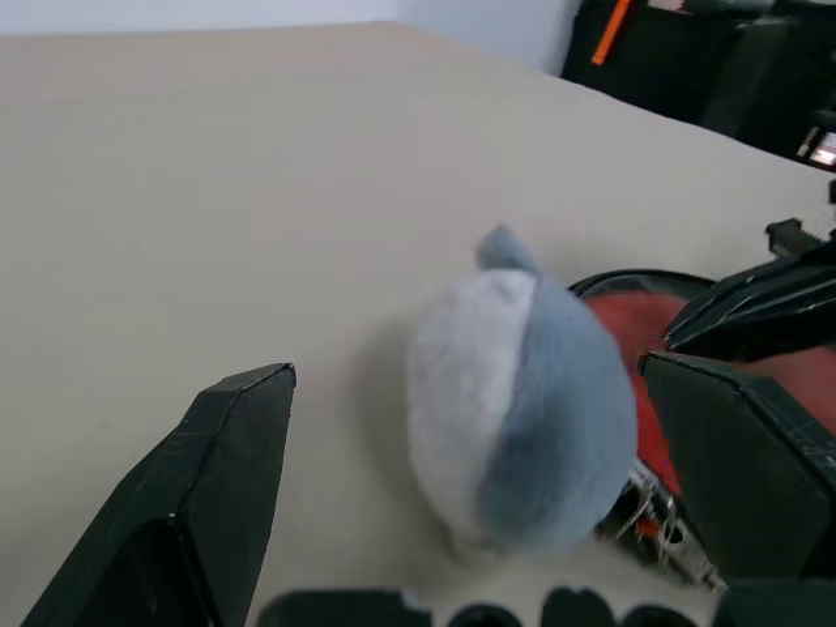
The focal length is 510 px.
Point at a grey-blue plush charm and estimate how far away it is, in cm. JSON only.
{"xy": [524, 436], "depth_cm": 11.6}
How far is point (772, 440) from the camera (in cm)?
6.9
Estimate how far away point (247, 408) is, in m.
0.080
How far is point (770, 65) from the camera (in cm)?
91.0
